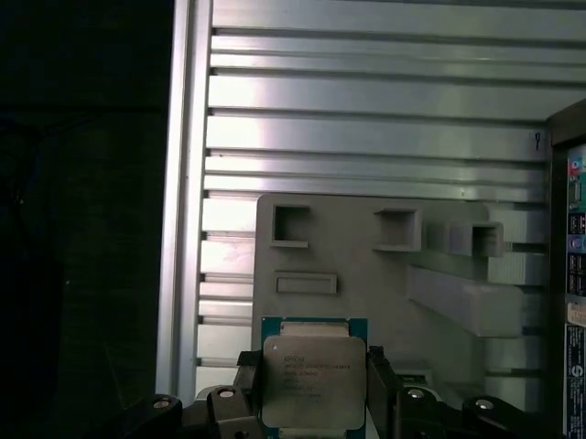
Distance of point (397, 166) from the lens in centimeters?
34.8
Point to the cpu, then give the depth in centimeters.
(313, 379), 14.9 centimeters
Where in the image do you see a grey fixture block, and how far from the camera (in centimeters)?
(366, 265), 33.7 centimeters
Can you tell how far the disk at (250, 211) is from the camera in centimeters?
no disk visible
Need depth of point (27, 44) from the camera. In centimeters, please.
117.9
